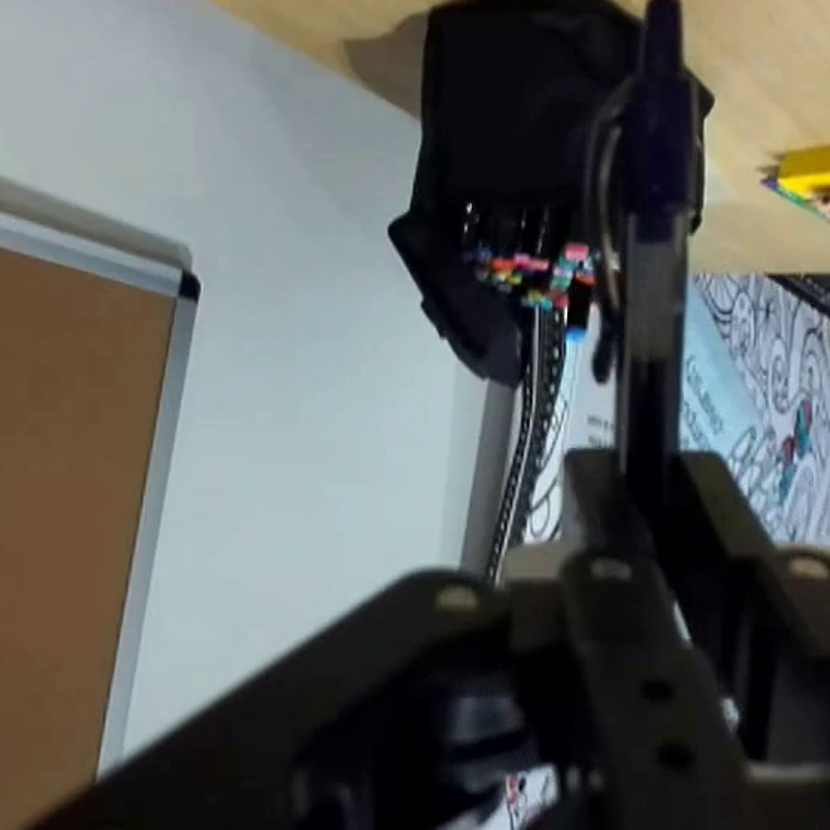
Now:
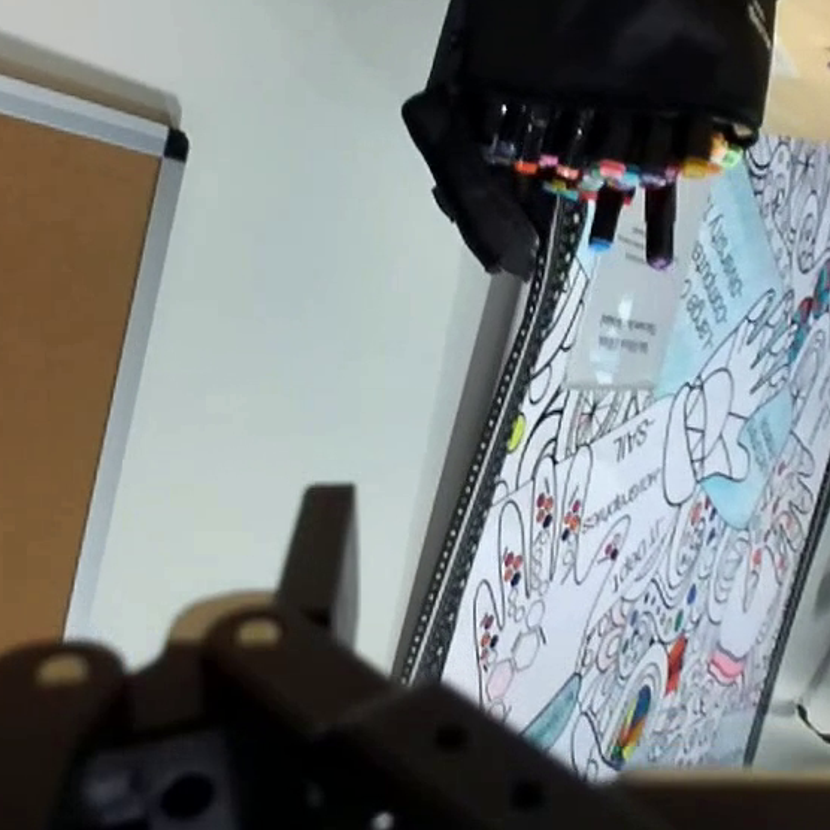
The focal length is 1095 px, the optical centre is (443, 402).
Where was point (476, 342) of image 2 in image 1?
[475, 476]
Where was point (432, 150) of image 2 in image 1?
[417, 263]
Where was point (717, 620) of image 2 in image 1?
hidden
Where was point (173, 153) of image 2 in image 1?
[187, 293]
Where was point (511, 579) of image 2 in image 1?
hidden
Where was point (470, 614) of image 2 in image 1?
hidden
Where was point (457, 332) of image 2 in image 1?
[456, 471]
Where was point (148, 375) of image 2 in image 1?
[170, 499]
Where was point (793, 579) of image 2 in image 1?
hidden
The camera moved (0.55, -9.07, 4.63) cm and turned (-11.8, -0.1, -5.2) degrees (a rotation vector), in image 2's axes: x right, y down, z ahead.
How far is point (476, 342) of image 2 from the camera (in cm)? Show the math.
Match in image 1: (475, 476)
Lens distortion: small
Without the rotation = (475, 476) rotated by (11.8, 0.1, 5.2) degrees = (481, 252)
Shift in y = 252 - 342 = -90 px
Pixels from centre = 252 - 402 = -150 px
Depth = (focal length × move down - pixels from centre × move ahead) / shift = (1095 × (-9.07) - (-150) × 4.63) / (-90) = (-9931.65 - (-694.5)) / (-90) = -9237.15 / (-90) = 102.6 cm
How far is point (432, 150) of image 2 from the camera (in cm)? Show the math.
Match in image 1: (417, 263)
Lens distortion: small
Without the rotation = (417, 263) rotated by (11.8, 0.1, 5.2) degrees = (442, 23)
Shift in y = 23 - 150 = -127 px
Pixels from centre = 23 - 402 = -379 px
Depth = (focal length × move down - pixels from centre × move ahead) / shift = (1095 × (-9.07) - (-379) × 4.63) / (-127) = (-9931.65 - (-1754.77)) / (-127) = -8176.88 / (-127) = 64.4 cm
